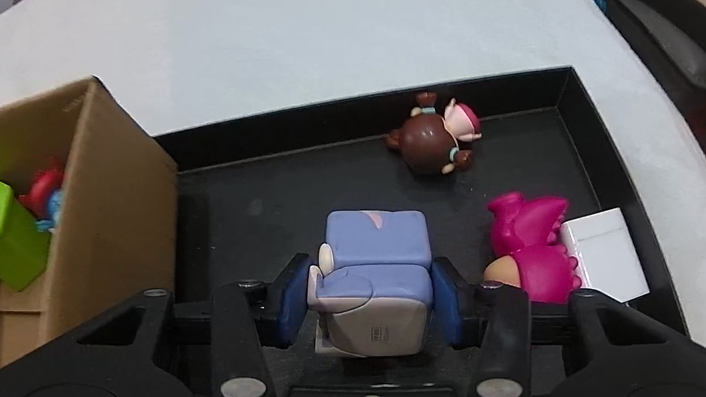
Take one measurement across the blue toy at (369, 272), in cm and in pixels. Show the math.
Real size ≈ 4.6 cm
Edge pixels: (369, 211), (369, 355)
Size in the image = 355 − 211 = 144 px
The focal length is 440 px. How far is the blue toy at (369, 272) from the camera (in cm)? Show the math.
Depth = focal length × real size ÷ size in the image = 440 × 4.6 ÷ 144 = 14.1 cm
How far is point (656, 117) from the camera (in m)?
0.232
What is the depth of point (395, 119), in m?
0.233
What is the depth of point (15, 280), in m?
0.186
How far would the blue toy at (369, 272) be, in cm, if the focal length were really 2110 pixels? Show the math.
Depth = focal length × real size ÷ size in the image = 2110 × 4.6 ÷ 144 = 67.4 cm
